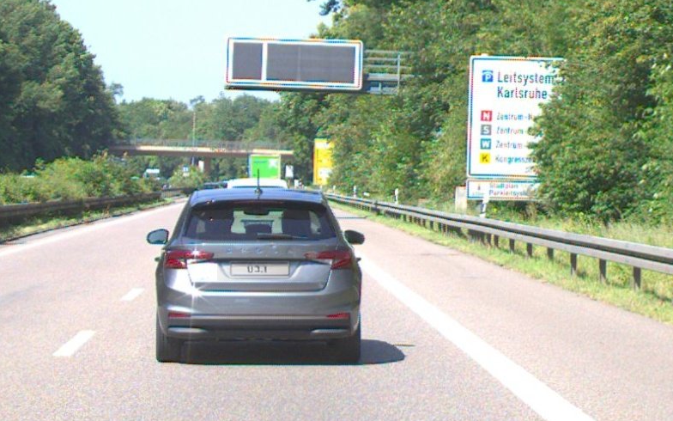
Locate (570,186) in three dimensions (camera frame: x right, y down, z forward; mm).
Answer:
(5327, -536, 67148)

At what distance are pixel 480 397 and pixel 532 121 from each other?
52438mm

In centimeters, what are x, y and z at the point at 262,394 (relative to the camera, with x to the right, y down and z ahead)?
(-54, 132, 2123)

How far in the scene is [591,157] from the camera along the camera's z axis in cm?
6217

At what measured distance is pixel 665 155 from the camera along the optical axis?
58.4 m

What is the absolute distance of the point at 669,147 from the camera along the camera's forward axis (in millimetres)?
59232

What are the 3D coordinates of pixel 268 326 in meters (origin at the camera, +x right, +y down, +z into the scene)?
(-0.53, 0.89, 22.74)

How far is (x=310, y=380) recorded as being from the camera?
22.7m

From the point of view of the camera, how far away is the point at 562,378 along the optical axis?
23.4 m

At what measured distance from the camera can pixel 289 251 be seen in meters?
22.8

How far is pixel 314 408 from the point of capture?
1983cm

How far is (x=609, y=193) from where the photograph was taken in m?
61.4

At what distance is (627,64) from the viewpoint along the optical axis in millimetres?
63390
